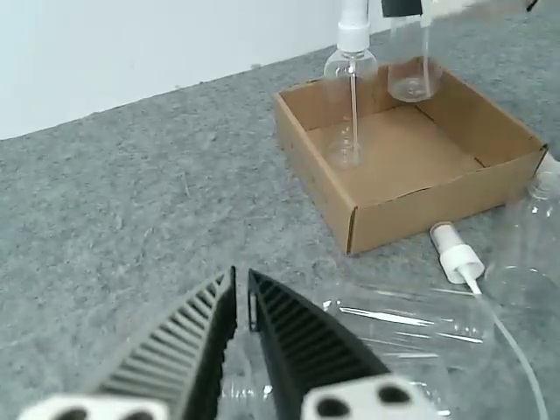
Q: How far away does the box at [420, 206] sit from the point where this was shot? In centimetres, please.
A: about 32.5 centimetres
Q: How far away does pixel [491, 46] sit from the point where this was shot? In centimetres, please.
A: about 55.2 centimetres
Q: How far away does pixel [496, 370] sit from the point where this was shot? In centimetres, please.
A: about 26.7 centimetres
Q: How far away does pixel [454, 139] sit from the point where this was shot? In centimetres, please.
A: about 44.2 centimetres
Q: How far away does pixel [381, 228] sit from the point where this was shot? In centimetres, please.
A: about 32.8 centimetres
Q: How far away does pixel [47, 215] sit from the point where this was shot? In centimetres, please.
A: about 43.3 centimetres
